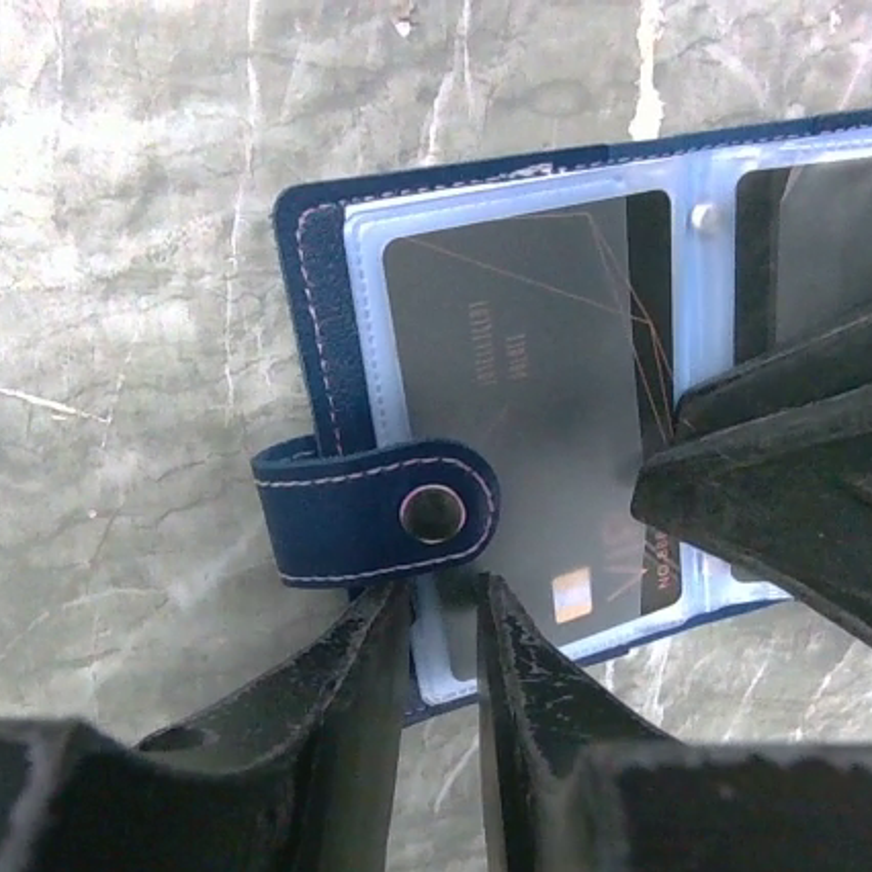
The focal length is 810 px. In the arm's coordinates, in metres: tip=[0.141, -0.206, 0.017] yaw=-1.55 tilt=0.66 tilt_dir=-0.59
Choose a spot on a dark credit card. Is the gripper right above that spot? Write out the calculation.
Dark credit card: at (504, 389)
Going straight down, the gripper lands at: (468, 585)
Gap right in the picture ≈ 0.006 m
Gap up in the picture ≈ 0.038 m
Picture right, in the arm's axes = (cos(yaw), sin(yaw)) = (cos(-1.55), sin(-1.55)) = (0.021, -1.000)
Picture up, in the arm's axes = (-sin(yaw), cos(yaw)) = (1.000, 0.021)
Move = gap right × picture right + gap up × picture up = 0.006 × (0.021, -1.000) + 0.038 × (1.000, 0.021) = (0.038, -0.005) m
Target = tip + move = (0.141, -0.206) + (0.038, -0.005) = (0.179, -0.211) m
Distance to move = √(0.038² + (-0.005)²) = 0.038 m
Lined up (within 0.02 m)? 0.038 ≥ 0.02, so no
